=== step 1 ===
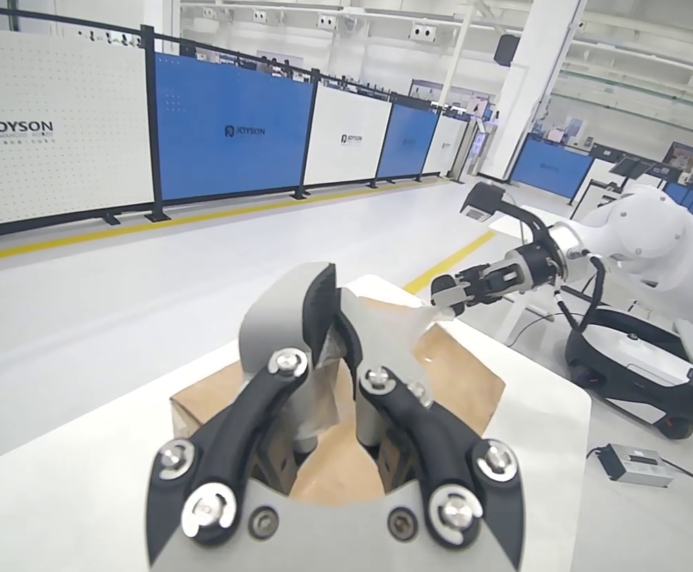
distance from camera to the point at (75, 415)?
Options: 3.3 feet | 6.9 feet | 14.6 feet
3.3 feet
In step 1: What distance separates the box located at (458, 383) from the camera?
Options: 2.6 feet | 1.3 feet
1.3 feet
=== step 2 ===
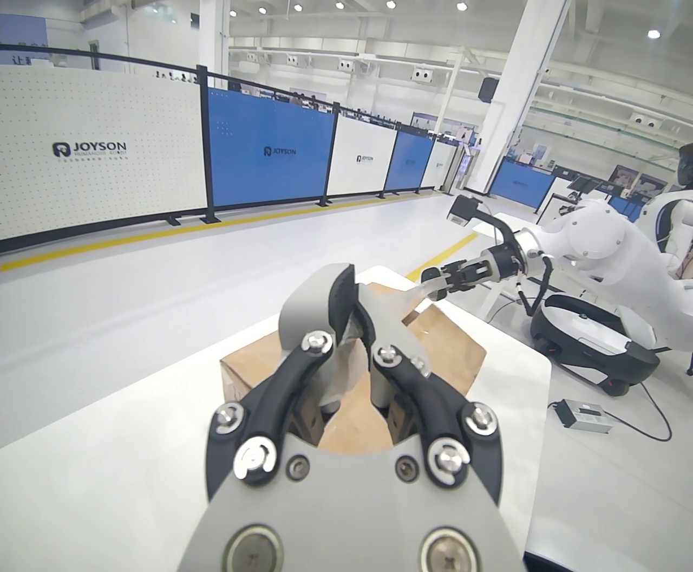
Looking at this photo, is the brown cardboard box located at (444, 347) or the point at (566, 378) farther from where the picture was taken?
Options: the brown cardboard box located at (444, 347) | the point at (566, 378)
the point at (566, 378)
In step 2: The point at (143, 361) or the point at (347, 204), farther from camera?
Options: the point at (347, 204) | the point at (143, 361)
the point at (347, 204)
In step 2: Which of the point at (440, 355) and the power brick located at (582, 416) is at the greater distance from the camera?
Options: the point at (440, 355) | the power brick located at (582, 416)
the power brick located at (582, 416)
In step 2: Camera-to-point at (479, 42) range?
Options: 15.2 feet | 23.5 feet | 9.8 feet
15.2 feet
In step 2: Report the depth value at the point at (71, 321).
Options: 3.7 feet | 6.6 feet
3.7 feet
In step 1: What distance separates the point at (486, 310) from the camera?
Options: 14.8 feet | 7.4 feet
7.4 feet
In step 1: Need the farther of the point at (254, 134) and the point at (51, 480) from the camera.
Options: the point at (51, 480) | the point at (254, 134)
the point at (254, 134)
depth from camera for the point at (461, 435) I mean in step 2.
0.2 feet
